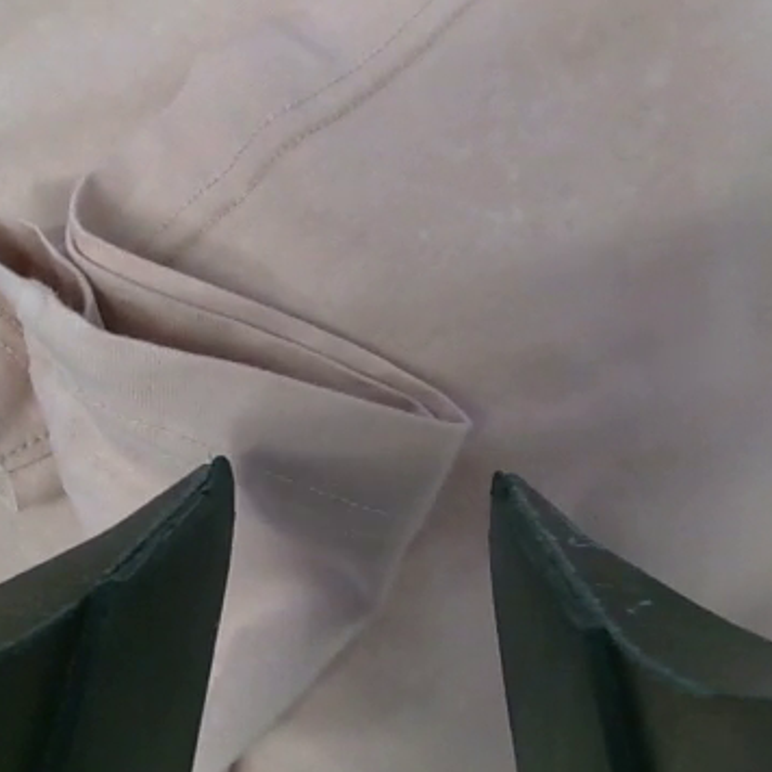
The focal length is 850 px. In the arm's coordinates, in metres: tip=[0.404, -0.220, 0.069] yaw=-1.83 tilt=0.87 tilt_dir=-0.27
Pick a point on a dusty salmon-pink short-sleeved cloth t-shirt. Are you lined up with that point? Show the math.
Dusty salmon-pink short-sleeved cloth t-shirt: pixel (380, 181)
Going straight down, the gripper lands at: (363, 476)
Error right in the picture ≈ 0.002 m
Error up in the picture ≈ 0.062 m
Picture right, in the arm's axes = (cos(yaw), sin(yaw)) = (cos(-1.83), sin(-1.83)) = (-0.256, -0.967)
Picture up, in the arm's axes = (-sin(yaw), cos(yaw)) = (0.967, -0.256)
Move = error right × picture right + error up × picture up = 0.002 × (-0.256, -0.967) + 0.062 × (0.967, -0.256) = (0.059, -0.018) m
Goal = tip + move = (0.404, -0.220) + (0.059, -0.018) = (0.463, -0.238) m
Length of the move = √(0.059² + (-0.018)²) = 0.062 m
Lined up (within 0.02 m)? 0.062 ≥ 0.02, so no
